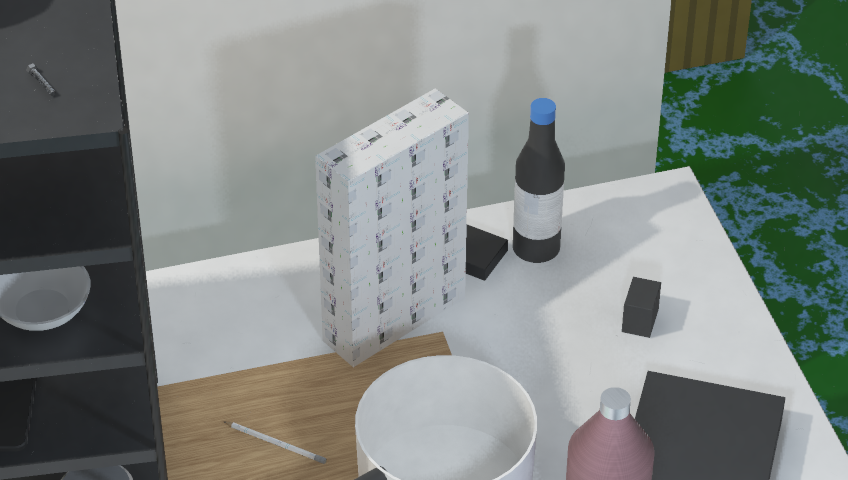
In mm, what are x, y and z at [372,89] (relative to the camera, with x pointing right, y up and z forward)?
(-66, 192, 2972)

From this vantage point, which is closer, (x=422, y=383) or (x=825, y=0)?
(x=422, y=383)

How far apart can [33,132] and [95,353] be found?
11.75 inches

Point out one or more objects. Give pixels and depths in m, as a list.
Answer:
- bowl (43, 297): 2.405 m
- pencil (277, 442): 2.675 m

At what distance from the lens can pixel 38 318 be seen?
238.3 centimetres

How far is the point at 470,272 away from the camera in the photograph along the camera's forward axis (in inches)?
113.32

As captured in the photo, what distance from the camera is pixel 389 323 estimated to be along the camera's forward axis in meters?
2.770

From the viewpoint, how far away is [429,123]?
2.632 meters

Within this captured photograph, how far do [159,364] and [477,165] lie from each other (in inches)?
22.53

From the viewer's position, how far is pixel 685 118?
421.4 centimetres

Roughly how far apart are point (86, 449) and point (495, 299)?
0.613 metres

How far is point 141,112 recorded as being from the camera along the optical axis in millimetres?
2892

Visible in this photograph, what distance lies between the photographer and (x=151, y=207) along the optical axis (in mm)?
3003

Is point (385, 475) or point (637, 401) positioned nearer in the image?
point (385, 475)

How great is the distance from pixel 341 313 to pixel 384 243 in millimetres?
110

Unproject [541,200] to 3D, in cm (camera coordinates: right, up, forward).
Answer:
(14.3, 4.8, 282.6)

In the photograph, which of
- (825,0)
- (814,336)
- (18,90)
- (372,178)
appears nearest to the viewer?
(18,90)

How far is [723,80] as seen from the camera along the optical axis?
4.291 meters
